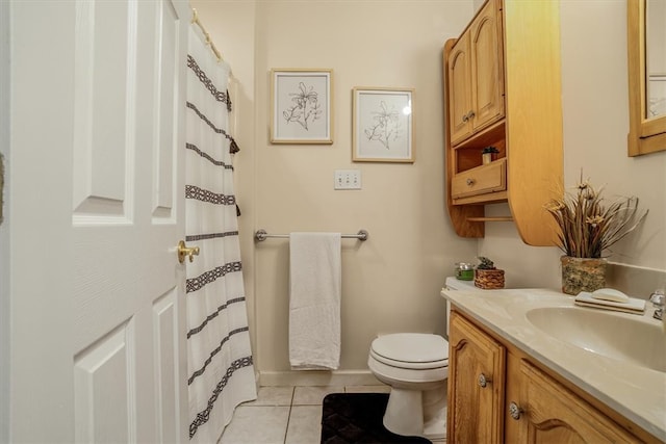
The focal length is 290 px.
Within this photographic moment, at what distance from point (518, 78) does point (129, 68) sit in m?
1.28

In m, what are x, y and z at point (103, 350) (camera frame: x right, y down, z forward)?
(-0.38, 0.21, 0.47)

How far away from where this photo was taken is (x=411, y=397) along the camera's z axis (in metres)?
1.31

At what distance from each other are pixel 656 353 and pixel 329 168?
4.81 feet

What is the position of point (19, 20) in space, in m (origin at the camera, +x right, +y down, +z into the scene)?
(-0.33, -0.21, 0.31)

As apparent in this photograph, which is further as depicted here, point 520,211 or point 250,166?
point 250,166

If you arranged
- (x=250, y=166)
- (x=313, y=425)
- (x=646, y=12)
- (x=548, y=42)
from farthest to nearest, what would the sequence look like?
1. (x=250, y=166)
2. (x=313, y=425)
3. (x=548, y=42)
4. (x=646, y=12)

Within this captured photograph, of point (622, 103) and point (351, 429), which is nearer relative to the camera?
point (622, 103)

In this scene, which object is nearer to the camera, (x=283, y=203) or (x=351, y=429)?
(x=351, y=429)

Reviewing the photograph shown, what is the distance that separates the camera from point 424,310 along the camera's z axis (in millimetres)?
1762

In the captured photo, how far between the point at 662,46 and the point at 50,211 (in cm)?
144

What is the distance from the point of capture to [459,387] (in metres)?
0.89

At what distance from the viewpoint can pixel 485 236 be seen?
1705 millimetres

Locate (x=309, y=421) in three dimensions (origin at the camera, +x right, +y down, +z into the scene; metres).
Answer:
(-0.12, 0.98, 1.42)

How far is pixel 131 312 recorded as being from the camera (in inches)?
21.8

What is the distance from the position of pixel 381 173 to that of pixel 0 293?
1.64 metres

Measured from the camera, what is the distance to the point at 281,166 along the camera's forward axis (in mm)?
1745

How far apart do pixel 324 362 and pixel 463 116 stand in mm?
1514

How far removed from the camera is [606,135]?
0.99m

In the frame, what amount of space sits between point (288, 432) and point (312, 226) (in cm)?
104

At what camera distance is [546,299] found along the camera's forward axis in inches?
35.3

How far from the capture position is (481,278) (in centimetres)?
132

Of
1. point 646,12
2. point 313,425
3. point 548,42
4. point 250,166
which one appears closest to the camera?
point 646,12
